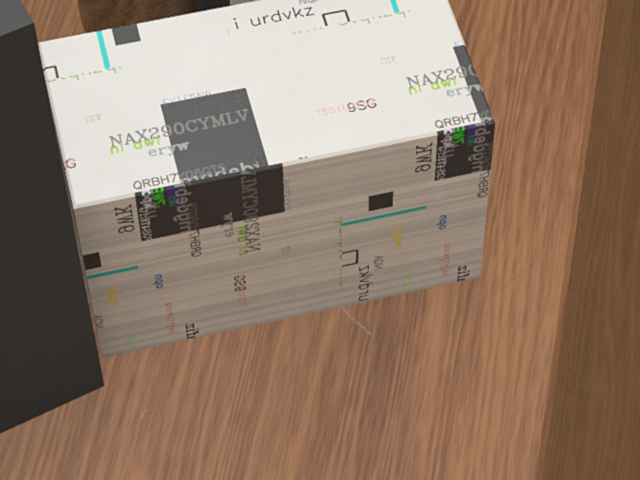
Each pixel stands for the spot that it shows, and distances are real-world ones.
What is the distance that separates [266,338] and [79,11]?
5.97 inches

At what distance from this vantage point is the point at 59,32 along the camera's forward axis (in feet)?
2.30

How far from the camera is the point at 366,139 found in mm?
567

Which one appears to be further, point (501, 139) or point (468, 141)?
point (501, 139)

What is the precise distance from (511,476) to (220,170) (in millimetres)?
130

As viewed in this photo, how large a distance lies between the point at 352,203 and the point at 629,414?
0.96 metres

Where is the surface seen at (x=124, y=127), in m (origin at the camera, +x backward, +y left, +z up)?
(-0.570, 0.057, 0.033)

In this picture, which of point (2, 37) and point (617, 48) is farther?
point (617, 48)

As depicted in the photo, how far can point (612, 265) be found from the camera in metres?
1.59

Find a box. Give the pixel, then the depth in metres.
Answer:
(268, 162), 0.562 metres

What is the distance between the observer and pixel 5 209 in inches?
20.62

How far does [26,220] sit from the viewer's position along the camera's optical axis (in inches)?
20.94

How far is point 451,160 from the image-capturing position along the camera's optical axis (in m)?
0.58

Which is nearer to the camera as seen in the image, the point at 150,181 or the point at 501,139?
the point at 150,181

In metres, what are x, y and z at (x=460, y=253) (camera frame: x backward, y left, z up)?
(-0.621, -0.045, -0.004)

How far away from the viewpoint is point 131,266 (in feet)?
1.91

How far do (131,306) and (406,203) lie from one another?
0.09 m

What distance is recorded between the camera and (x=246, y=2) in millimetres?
621
